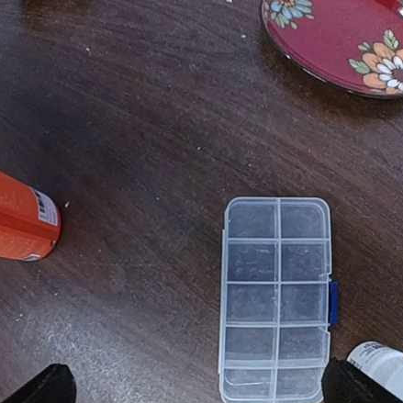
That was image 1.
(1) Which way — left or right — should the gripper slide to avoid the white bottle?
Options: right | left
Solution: left
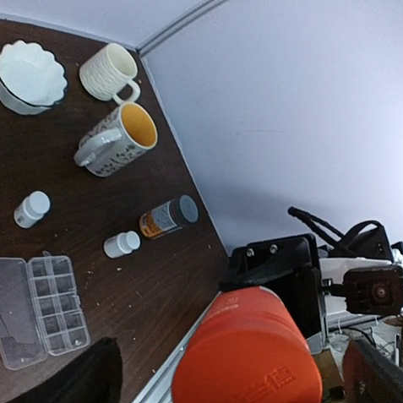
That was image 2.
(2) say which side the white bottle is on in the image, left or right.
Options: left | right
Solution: left
